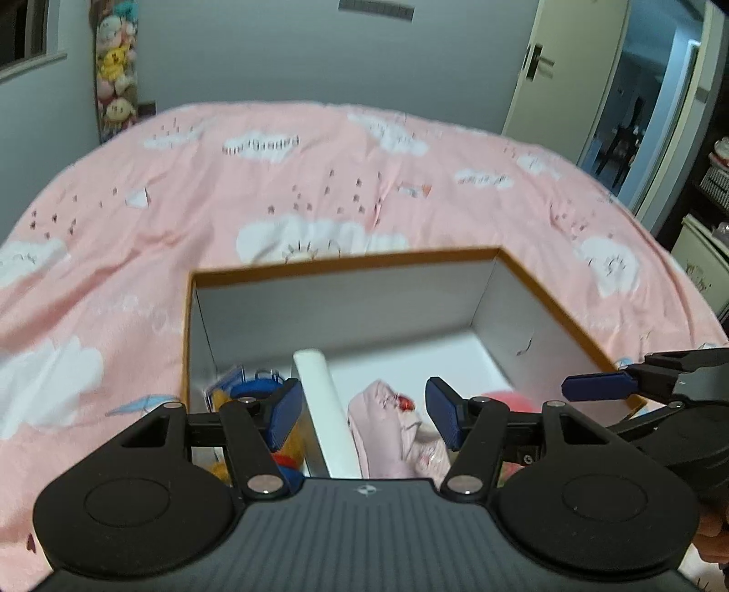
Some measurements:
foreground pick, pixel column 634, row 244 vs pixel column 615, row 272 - pixel column 615, row 272
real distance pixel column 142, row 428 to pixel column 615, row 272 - 680 mm
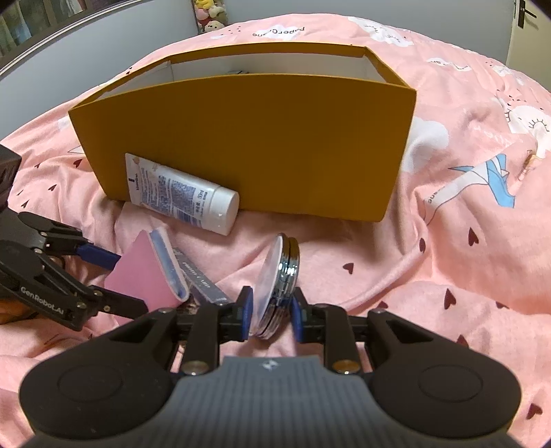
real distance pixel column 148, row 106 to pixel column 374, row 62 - 228 mm
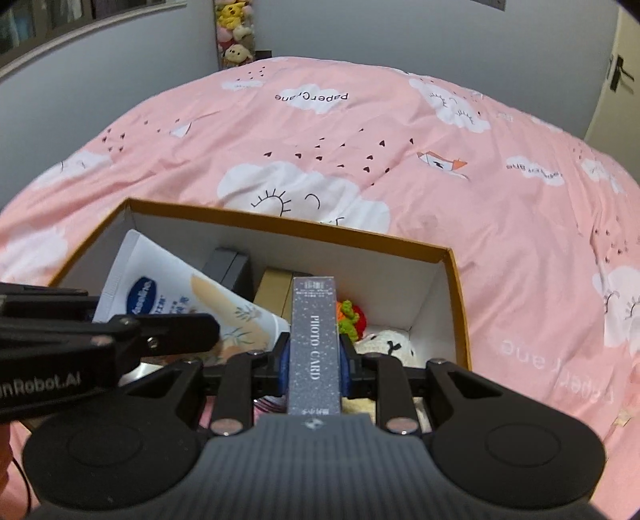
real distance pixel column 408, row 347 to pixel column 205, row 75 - 2201 mm
